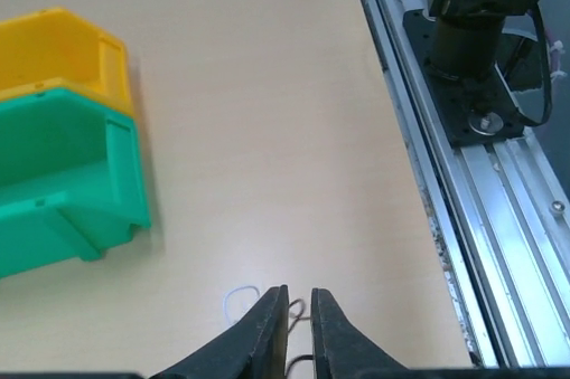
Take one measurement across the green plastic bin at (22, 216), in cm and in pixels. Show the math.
True size ≈ 13.1 cm
Opposite edges: (18, 99), (58, 259)
Size in the image = √((58 − 18)² + (259 − 99)²) = 165 px
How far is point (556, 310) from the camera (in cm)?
32.1
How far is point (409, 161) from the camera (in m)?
0.394
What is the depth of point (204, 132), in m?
0.425
